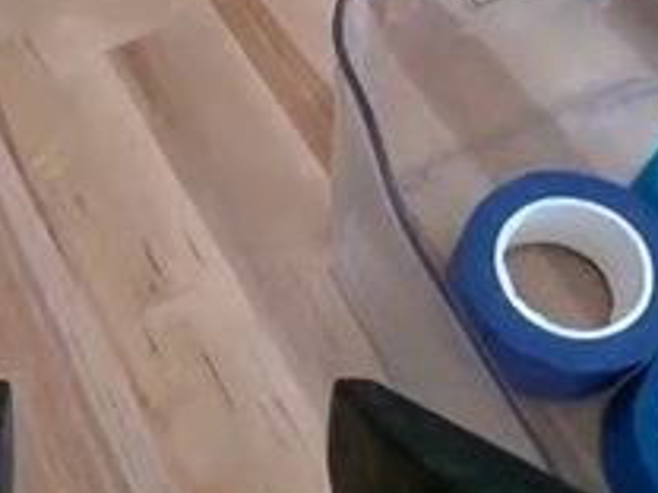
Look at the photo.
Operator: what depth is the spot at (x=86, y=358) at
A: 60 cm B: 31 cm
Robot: B
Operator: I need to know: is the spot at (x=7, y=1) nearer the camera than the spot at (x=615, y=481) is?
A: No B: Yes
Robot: A
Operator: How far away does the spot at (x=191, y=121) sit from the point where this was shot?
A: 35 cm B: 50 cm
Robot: A
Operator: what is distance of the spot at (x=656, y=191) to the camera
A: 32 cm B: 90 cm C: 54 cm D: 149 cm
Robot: A
